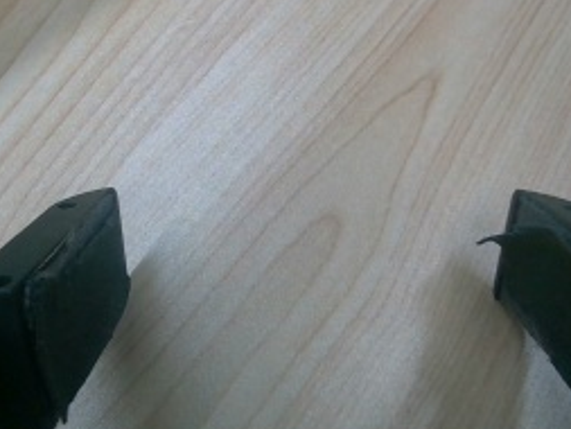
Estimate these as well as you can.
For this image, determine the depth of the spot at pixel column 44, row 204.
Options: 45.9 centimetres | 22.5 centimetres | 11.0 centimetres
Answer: 11.0 centimetres
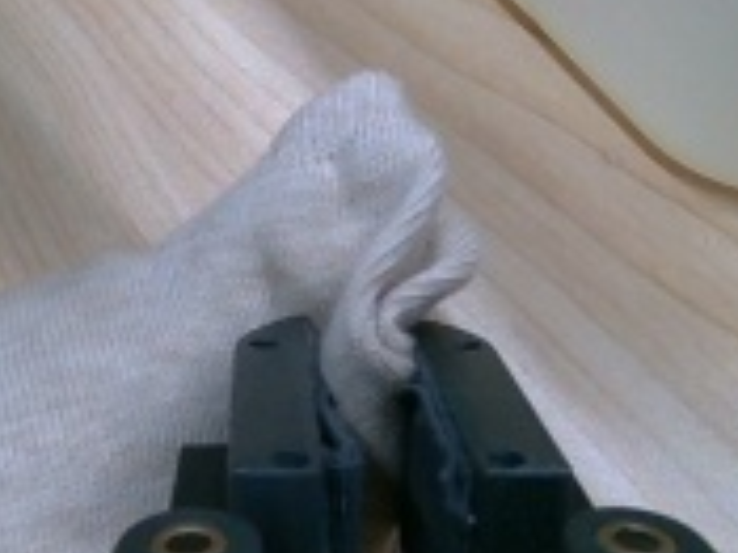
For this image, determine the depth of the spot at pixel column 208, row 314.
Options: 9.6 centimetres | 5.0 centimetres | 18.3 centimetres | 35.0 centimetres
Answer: 9.6 centimetres
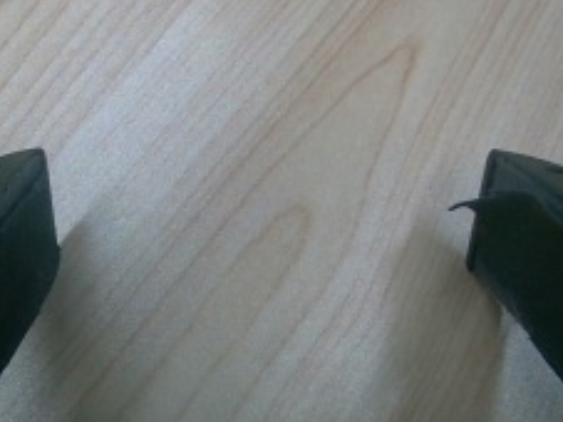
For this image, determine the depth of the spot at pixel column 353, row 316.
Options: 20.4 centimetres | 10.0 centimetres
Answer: 10.0 centimetres
